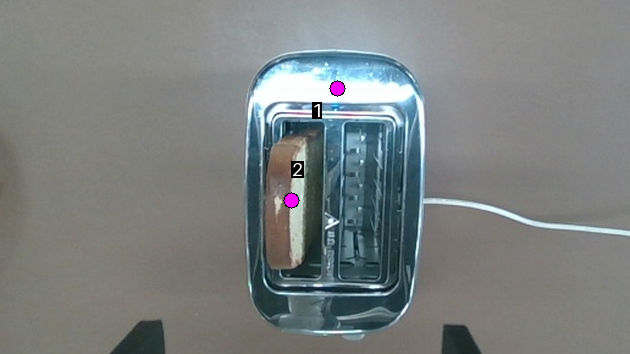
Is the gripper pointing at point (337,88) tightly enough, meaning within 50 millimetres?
Nope.
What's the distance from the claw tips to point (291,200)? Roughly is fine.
Roughly 197 millimetres.
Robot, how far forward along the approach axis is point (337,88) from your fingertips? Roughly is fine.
Roughly 241 millimetres.
